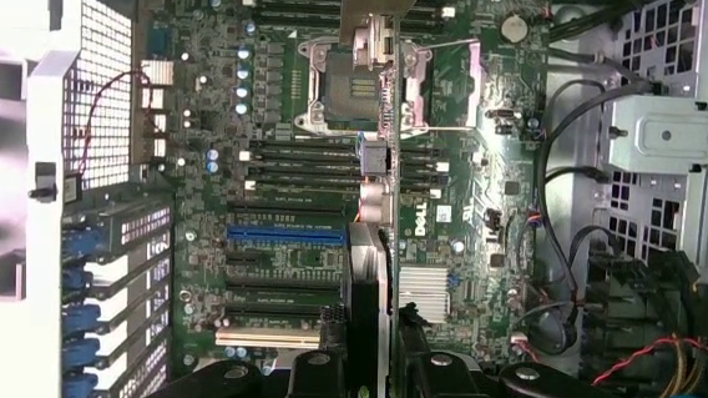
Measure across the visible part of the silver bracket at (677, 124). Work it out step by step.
True span ≈ 4.8 cm
Edges: (676, 173), (679, 97)
Span in the image = sqrt((679 - 676)^2 + (173 - 97)^2) = 76 px
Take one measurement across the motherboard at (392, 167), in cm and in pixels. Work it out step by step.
True span ≈ 29.1 cm
Edges: (157, 167), (532, 167)
Span in the image = 532 - 157 = 375 px
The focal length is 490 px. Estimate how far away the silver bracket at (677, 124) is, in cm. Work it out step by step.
Depth = focal length * true span / span in the image = 490 * 4.8 / 76 = 30.9 cm
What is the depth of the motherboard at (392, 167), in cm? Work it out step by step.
Depth = focal length * true span / span in the image = 490 * 29.1 / 375 = 38.0 cm
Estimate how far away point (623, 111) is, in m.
0.303
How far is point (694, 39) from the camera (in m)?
0.308
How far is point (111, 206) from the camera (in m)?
0.301
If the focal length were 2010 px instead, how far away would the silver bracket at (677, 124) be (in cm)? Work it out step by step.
Depth = focal length * true span / span in the image = 2010 * 4.8 / 76 = 126.9 cm
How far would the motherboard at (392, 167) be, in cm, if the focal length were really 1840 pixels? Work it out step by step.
Depth = focal length * true span / span in the image = 1840 * 29.1 / 375 = 142.8 cm
